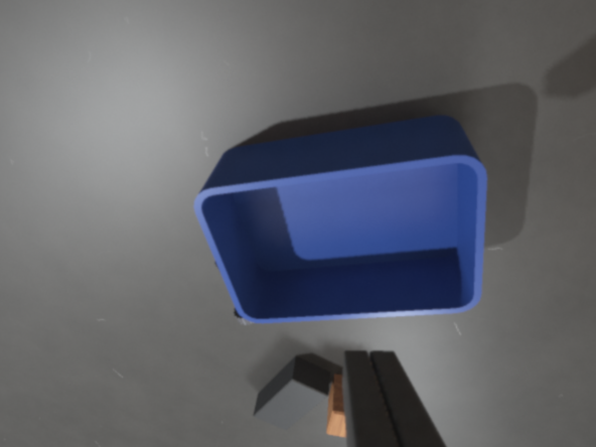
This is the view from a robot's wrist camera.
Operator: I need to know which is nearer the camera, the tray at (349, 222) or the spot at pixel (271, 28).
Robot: the spot at pixel (271, 28)
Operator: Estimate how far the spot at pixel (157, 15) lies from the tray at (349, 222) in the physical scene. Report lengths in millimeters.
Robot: 140 mm
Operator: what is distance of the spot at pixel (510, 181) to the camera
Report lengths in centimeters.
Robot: 20.7 cm
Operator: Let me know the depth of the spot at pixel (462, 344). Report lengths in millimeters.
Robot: 282 mm
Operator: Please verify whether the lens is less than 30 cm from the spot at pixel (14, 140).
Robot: yep
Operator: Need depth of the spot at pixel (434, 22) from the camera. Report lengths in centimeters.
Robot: 16.9 cm
